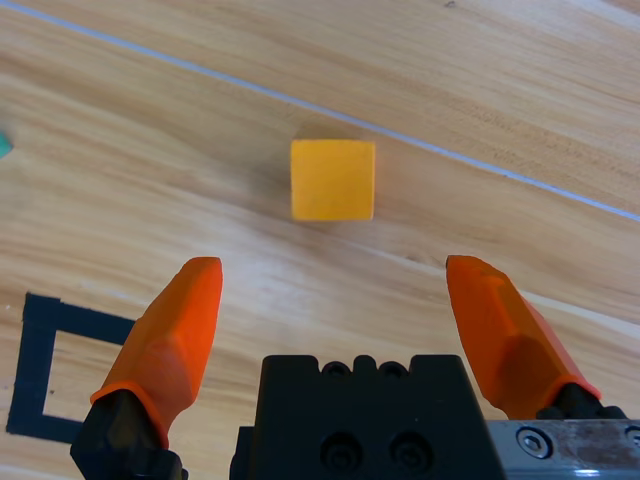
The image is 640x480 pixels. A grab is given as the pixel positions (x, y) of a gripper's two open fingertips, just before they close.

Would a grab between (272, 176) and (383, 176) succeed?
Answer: Yes

